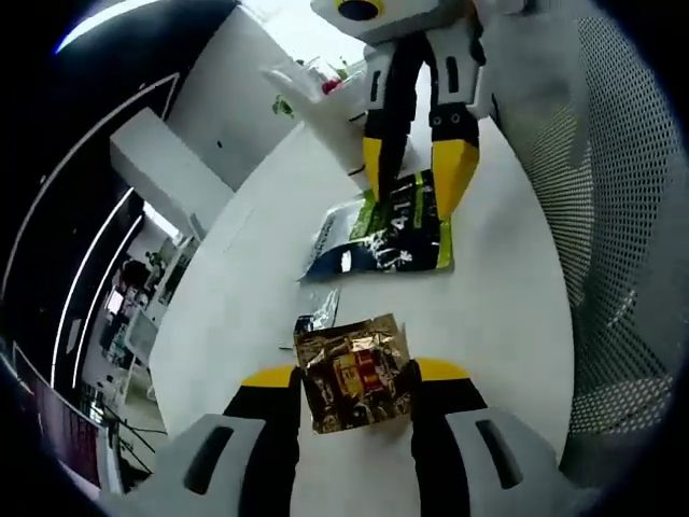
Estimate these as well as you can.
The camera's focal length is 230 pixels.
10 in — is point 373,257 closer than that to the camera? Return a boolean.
True

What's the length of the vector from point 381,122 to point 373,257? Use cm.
approx 10.8 cm

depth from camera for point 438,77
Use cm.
The depth is 9.2 cm.

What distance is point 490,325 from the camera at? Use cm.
I'd say 10.8 cm.

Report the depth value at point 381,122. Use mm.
Roughly 138 mm.

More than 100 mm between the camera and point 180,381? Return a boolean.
True

